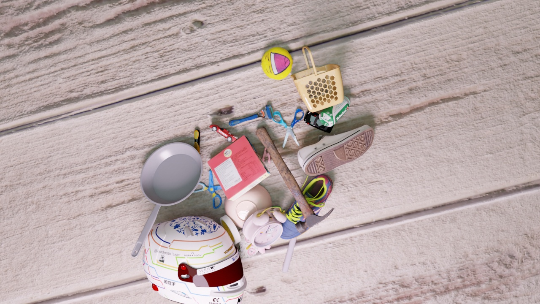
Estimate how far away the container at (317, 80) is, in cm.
106.9
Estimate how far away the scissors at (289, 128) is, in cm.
117.6
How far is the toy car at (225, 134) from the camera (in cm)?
117.5
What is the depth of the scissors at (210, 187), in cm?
121.9
